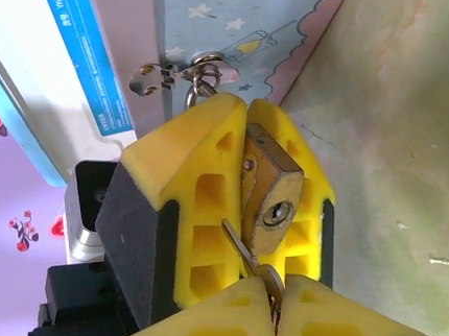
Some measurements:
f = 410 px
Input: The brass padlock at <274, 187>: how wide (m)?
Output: My estimate is 0.016 meters.
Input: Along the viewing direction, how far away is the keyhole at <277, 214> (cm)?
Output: Approximately 11.0 centimeters.
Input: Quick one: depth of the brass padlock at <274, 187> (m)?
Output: That's 0.103 meters.
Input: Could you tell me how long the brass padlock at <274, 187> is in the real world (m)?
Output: Roughly 0.033 meters at its longest.
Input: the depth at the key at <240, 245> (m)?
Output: Looks like 0.109 meters.
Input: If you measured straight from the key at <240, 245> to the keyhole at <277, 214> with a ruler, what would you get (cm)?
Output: I'd say 1.3 centimeters.
